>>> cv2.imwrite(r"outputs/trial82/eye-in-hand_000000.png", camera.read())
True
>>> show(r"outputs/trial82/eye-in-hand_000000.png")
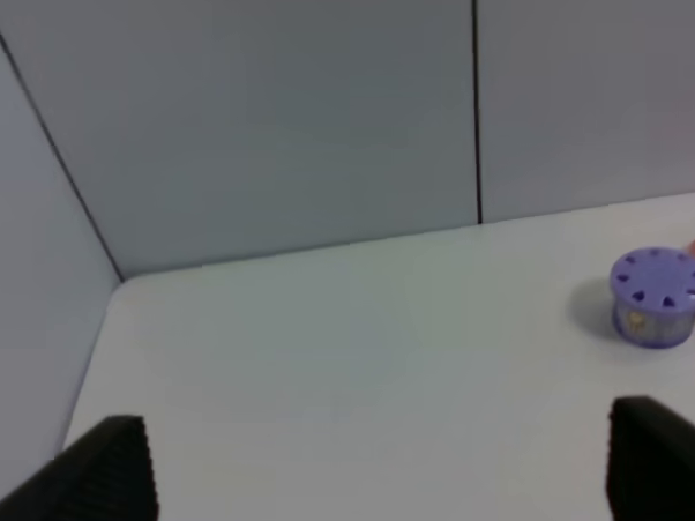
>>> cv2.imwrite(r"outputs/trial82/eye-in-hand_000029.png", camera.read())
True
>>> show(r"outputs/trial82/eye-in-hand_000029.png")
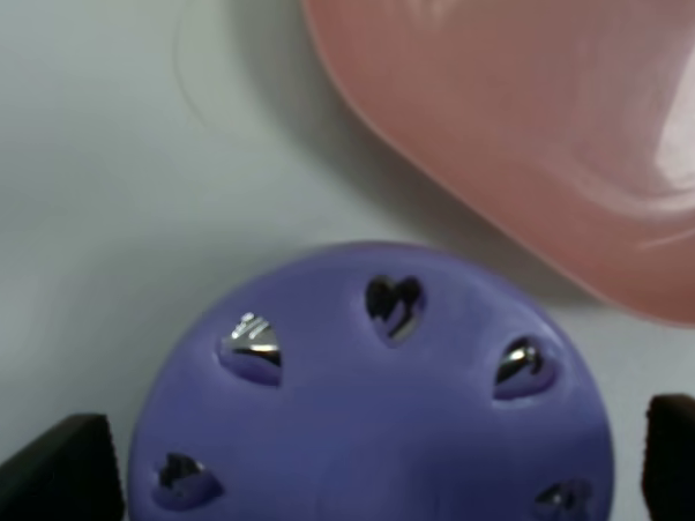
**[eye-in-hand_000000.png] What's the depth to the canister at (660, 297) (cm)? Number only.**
52.0

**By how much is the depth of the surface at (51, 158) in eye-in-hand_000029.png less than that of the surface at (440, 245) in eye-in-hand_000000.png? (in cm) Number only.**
53.3

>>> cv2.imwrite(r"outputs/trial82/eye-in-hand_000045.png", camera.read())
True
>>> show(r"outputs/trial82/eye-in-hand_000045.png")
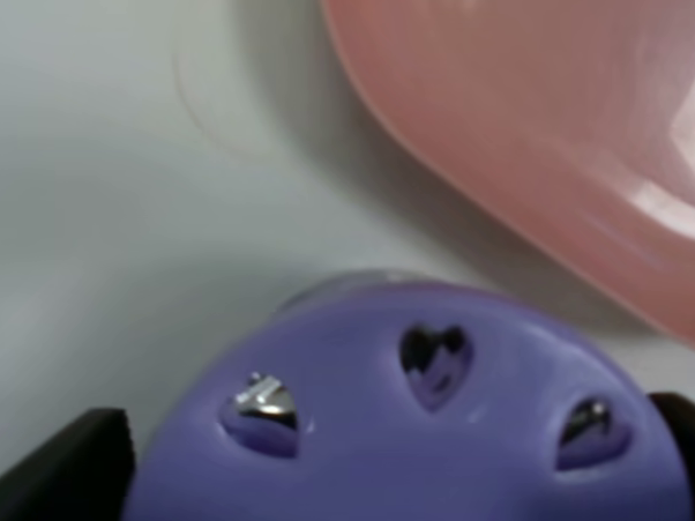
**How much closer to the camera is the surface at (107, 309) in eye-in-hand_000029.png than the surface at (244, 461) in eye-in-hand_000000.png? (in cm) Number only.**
35.8

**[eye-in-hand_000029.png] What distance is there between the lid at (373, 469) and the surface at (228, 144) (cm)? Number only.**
7.4

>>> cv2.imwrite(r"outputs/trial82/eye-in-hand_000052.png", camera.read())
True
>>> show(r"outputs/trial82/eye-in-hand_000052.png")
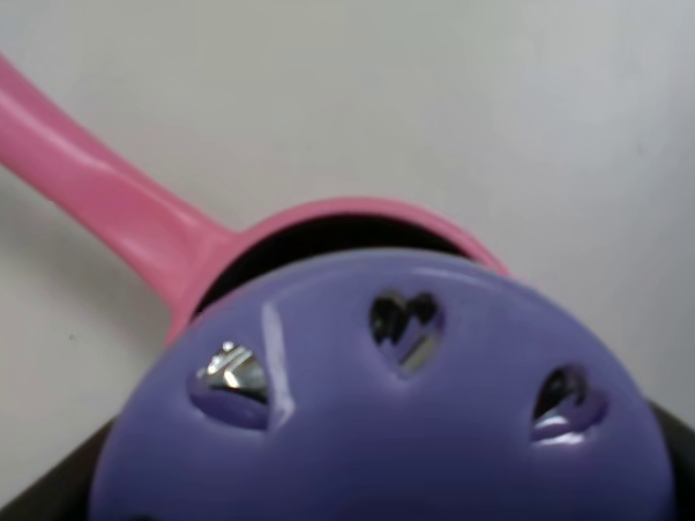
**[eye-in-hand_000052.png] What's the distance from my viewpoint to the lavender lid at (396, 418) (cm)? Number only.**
8.1

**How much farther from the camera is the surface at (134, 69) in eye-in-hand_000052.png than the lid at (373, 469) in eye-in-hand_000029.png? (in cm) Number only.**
9.7

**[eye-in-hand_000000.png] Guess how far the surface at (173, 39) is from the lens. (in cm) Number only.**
55.2

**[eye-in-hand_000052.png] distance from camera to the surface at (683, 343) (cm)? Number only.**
19.5

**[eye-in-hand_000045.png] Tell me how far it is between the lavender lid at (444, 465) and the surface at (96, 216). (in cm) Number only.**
8.0

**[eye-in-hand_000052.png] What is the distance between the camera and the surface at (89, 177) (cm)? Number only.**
15.5

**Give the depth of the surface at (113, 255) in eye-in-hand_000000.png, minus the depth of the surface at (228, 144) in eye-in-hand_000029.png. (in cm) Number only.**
53.8

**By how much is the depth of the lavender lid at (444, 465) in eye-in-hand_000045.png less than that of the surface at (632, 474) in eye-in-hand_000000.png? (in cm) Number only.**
2.4

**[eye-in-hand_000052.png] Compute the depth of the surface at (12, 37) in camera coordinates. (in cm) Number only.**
19.8

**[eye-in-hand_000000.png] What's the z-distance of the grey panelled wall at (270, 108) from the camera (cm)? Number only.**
59.7

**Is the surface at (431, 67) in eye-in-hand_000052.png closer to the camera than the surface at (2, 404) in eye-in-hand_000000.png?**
yes

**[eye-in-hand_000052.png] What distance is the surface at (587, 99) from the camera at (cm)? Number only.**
19.8

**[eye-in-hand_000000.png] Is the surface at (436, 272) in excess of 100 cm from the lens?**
no

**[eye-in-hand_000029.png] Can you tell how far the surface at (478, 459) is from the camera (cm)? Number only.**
10.1

